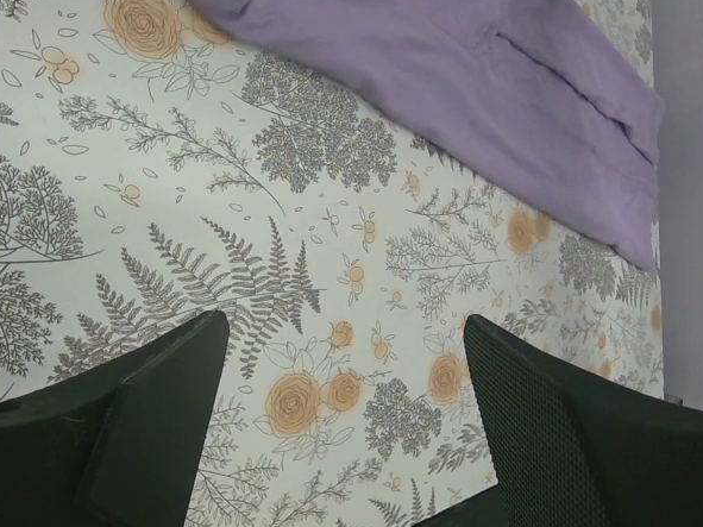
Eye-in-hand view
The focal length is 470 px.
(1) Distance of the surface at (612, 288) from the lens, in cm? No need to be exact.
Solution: Approx. 59 cm
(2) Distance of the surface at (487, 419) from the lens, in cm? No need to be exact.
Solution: Approx. 12 cm
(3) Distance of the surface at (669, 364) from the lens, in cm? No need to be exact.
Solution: Approx. 71 cm
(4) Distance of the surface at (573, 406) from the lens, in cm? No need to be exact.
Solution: Approx. 8 cm
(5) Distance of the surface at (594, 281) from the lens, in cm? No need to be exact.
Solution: Approx. 56 cm
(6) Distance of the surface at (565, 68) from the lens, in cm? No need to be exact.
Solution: Approx. 51 cm
